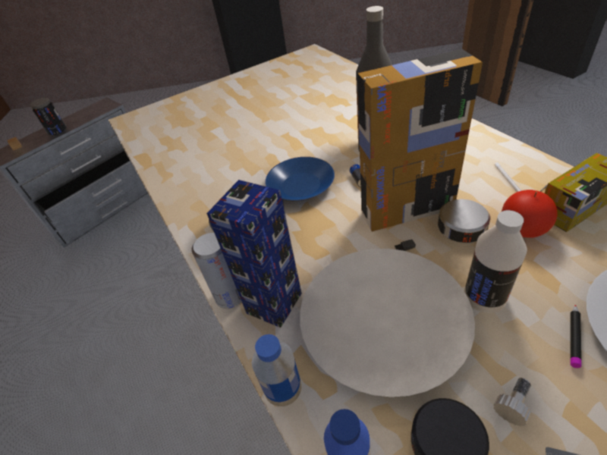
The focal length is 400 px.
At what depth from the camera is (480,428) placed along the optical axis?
0.465 metres

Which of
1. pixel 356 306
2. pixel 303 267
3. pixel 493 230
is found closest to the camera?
pixel 493 230

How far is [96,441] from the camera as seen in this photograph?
1394 millimetres

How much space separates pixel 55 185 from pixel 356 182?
172.7 cm

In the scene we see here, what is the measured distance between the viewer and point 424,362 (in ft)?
1.825

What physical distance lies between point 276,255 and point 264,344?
124 millimetres

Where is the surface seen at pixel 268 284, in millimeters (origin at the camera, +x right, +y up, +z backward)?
(-48, -79, -557)

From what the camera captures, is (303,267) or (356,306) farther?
(303,267)

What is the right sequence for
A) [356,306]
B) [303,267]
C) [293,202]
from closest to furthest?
[356,306]
[303,267]
[293,202]

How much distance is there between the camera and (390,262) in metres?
0.680

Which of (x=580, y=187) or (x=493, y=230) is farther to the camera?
(x=580, y=187)

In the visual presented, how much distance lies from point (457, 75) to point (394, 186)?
0.651 feet

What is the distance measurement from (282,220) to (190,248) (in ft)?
1.022

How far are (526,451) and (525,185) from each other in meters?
0.503

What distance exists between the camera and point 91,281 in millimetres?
1933

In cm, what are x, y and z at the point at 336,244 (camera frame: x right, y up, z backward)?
(6.1, -3.2, -74.4)

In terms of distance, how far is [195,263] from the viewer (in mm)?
753

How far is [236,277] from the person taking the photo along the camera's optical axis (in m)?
0.584

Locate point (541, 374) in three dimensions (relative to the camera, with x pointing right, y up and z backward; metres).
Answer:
(0.315, -0.195, -0.533)

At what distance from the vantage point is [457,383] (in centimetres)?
53.9

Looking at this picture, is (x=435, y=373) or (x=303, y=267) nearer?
(x=435, y=373)

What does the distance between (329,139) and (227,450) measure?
1.052 meters

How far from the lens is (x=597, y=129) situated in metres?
2.292
